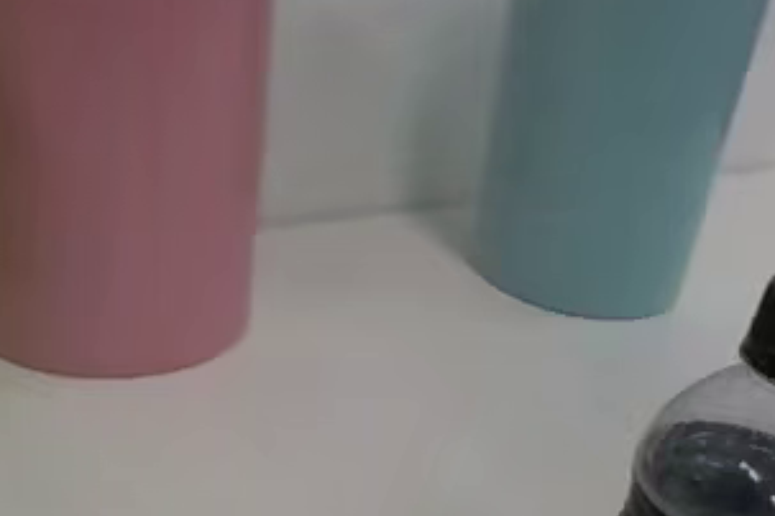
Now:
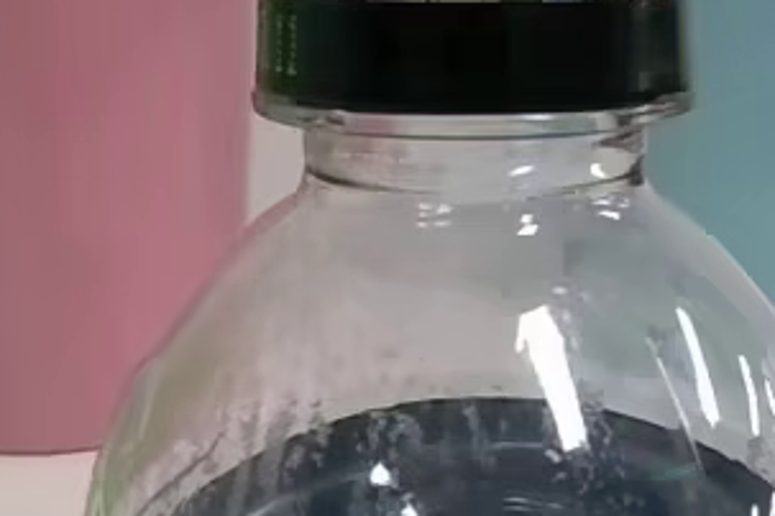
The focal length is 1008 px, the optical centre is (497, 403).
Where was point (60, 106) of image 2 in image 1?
[152, 135]
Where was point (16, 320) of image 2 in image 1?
[113, 281]
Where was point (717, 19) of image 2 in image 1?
[610, 56]
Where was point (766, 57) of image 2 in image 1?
[645, 85]
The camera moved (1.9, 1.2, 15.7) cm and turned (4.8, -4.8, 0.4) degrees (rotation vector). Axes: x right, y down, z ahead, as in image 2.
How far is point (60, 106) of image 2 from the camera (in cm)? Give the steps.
In image 1: (152, 135)
Lens distortion: small
Without the rotation = (152, 135) rotated by (-4.8, 4.8, -0.4) degrees = (248, 231)
Disparity in x = 248 − 60 = 188 px
Pixels from centre = 248 − 497 = -249 px
Depth = (focal length × move right − pixels from centre × move ahead) ÷ disparity = (1008 × 1.9 − (-249) × 15.7) ÷ 188 = (1915.2 − (-3909.3)) ÷ 188 = 5824.5 ÷ 188 = 31.0 cm
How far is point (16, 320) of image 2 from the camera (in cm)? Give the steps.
In image 1: (113, 281)
Lens distortion: small
Without the rotation = (113, 281) rotated by (-4.8, 4.8, -0.4) degrees = (209, 371)
Disparity in x = 209 − 16 = 193 px
Pixels from centre = 209 − 497 = -288 px
Depth = (focal length × move right − pixels from centre × move ahead) ÷ disparity = (1008 × 1.9 − (-288) × 15.7) ÷ 193 = (1915.2 − (-4521.6)) ÷ 193 = 6436.8 ÷ 193 = 33.4 cm
